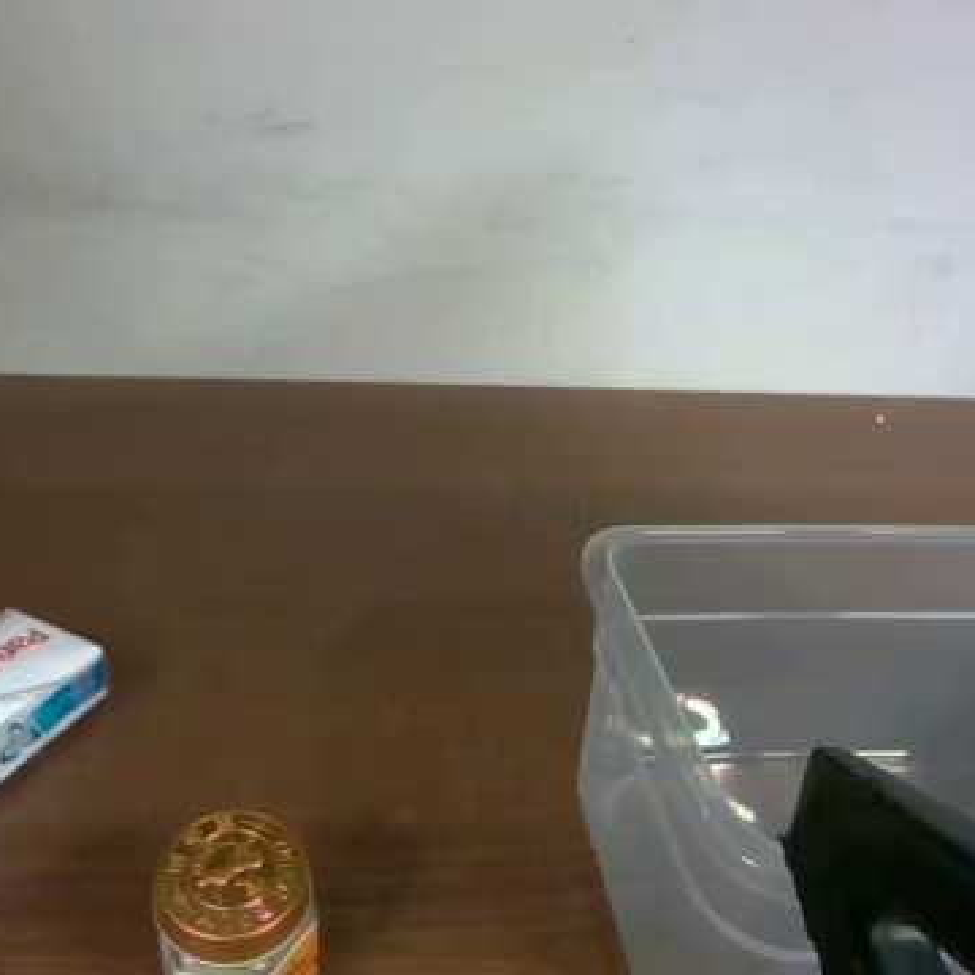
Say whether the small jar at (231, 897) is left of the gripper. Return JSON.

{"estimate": true}

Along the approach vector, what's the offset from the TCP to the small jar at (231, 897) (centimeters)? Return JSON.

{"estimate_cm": 8.1}

